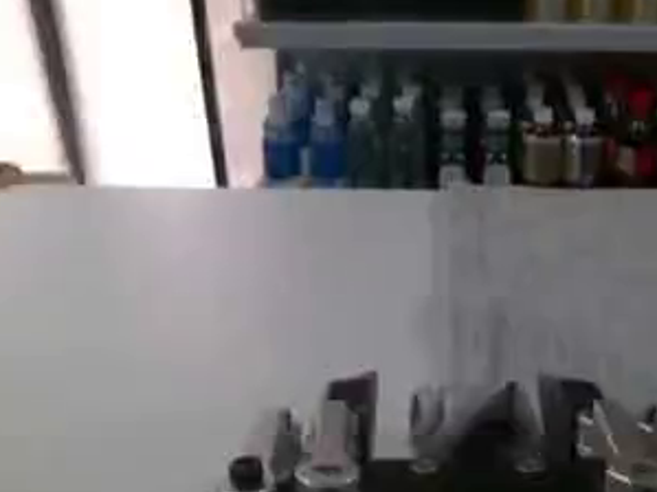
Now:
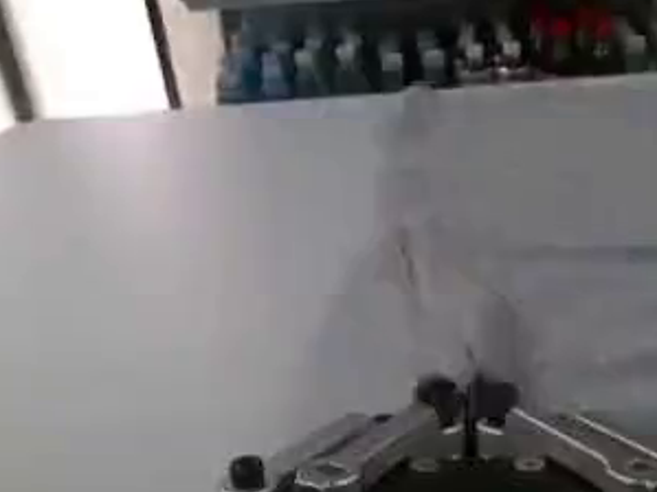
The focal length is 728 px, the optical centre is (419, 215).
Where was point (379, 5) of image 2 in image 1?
[444, 55]
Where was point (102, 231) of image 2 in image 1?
[69, 376]
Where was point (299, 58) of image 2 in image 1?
[354, 106]
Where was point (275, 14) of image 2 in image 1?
[333, 54]
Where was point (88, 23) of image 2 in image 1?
[142, 48]
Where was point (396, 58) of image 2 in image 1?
[458, 116]
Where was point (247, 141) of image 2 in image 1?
[282, 245]
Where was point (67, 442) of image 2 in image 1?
out of view
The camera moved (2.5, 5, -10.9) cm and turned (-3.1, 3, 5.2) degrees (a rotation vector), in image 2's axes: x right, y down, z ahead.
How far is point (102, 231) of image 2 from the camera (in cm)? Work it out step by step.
Same point in image 1: (69, 376)
Lens distortion: small
Corrected for the turn = (69, 376) rotated by (3.1, -3, -5.2) degrees = (40, 372)
Shift in y = 372 − 231 = 141 px
Pixels from centre = 372 − 215 = 157 px
Depth = (focal length × move down − pixels from centre × move ahead) / shift = (728 × 5 − 157 × (-10.9)) / 141 = (3640 − (-1711.3)) / 141 = 5351.3 / 141 = 38.0 cm
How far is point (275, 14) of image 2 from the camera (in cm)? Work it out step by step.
Same point in image 1: (333, 54)
Lens distortion: small
Corrected for the turn = (333, 54) rotated by (3.1, -3, -5.2) degrees = (276, 21)
Shift in y = 21 − 14 = 7 px, too small to triangulate
Depth by eye ≈ 146.1 cm
